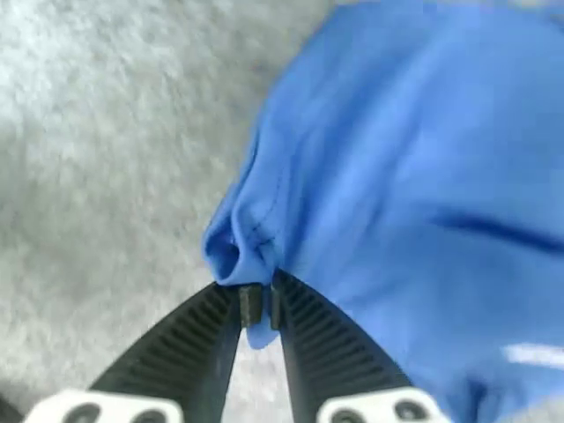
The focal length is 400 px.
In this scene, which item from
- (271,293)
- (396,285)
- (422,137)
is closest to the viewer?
(271,293)

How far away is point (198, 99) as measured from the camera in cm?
14.9

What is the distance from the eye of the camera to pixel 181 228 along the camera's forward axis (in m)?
0.17

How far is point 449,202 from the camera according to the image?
15.6 centimetres

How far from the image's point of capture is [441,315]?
179 millimetres

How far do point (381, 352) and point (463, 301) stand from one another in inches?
3.92

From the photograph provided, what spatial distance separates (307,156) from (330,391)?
8.8 cm

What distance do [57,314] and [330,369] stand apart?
165 mm

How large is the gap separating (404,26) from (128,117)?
10.4cm

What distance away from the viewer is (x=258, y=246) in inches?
5.58

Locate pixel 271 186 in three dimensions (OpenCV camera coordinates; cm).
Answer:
(-0.7, -0.9, 14.4)

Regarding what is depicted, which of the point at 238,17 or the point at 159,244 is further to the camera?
the point at 159,244

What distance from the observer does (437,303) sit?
6.94 inches

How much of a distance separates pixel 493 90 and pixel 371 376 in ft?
0.35

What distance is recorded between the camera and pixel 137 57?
142 millimetres

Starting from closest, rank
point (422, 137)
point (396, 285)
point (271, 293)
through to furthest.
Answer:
1. point (271, 293)
2. point (422, 137)
3. point (396, 285)

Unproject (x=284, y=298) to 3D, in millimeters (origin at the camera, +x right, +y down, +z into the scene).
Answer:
(-2, 25, 116)

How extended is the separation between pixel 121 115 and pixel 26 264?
89mm

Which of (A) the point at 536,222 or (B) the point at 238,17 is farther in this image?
(A) the point at 536,222

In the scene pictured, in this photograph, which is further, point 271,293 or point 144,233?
point 144,233

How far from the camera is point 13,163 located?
0.526 feet

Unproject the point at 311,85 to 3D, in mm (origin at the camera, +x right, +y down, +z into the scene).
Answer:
(7, -44, 137)

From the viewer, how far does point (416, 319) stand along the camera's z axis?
0.18 meters
